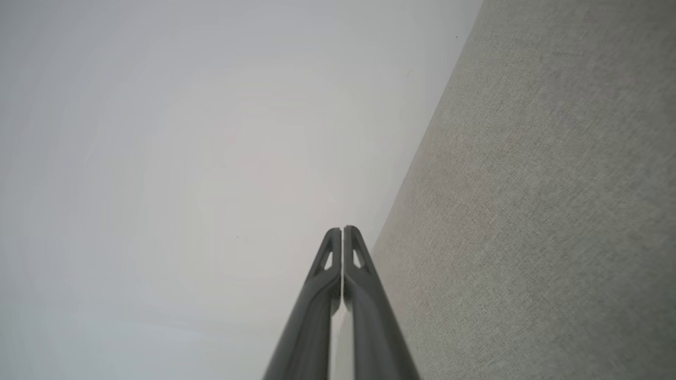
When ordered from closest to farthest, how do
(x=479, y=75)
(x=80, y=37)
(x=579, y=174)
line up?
(x=579, y=174) → (x=479, y=75) → (x=80, y=37)

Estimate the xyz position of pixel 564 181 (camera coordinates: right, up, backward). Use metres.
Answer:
(0.135, 0.004, -0.152)

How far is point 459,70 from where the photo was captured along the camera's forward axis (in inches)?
12.18

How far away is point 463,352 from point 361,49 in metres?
0.495

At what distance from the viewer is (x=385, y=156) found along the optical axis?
24.14 inches

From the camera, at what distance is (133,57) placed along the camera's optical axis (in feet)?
1.499

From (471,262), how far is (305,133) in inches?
17.21

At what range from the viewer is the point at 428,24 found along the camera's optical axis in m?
0.477

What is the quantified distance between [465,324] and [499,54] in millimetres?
241

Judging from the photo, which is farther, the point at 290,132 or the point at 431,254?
the point at 290,132

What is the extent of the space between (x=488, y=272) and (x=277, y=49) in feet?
1.617

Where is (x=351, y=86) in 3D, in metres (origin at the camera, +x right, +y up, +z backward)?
(0.027, 0.206, -0.529)

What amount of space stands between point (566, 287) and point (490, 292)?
0.056 meters

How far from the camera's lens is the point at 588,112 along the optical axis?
14.5 cm

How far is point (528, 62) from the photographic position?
7.81 inches

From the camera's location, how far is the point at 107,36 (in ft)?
1.416

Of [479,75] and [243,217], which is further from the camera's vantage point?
[243,217]

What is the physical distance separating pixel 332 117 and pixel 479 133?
360mm

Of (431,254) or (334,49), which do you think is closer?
(431,254)

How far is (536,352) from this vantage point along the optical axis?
0.150m

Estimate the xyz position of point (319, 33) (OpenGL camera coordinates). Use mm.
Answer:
(-34, 286, -480)

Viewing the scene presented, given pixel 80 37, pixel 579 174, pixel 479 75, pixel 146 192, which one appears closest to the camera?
pixel 579 174

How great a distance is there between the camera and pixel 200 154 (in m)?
0.567
